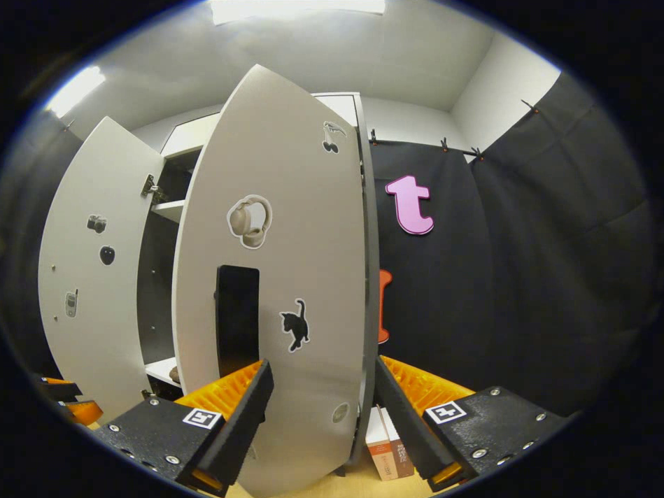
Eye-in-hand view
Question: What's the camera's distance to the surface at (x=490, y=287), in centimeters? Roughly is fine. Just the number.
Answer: 71

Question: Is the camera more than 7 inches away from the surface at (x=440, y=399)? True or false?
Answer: False.

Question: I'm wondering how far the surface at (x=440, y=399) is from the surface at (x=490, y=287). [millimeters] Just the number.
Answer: 860

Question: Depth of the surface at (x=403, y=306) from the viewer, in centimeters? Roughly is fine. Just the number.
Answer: 75

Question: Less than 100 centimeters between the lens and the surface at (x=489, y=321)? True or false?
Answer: True.

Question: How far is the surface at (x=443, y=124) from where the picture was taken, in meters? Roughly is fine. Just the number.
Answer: 1.35

